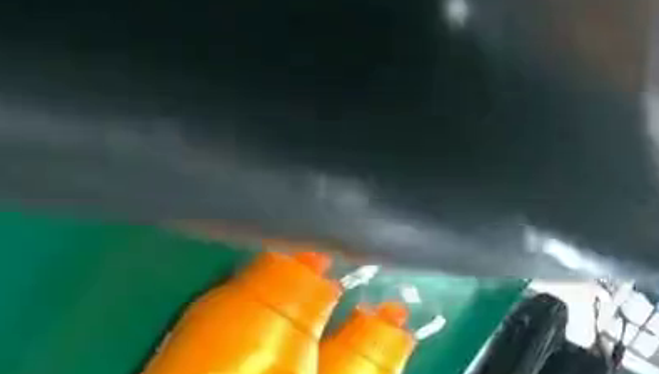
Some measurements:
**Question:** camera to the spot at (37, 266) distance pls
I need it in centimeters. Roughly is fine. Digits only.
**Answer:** 29

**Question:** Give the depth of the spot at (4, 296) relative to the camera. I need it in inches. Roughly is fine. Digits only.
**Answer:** 11

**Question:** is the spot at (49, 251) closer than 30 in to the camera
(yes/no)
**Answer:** Yes.

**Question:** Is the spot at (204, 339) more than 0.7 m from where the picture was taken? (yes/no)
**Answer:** No.

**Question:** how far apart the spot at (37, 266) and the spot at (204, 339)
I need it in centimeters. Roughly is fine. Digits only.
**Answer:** 9

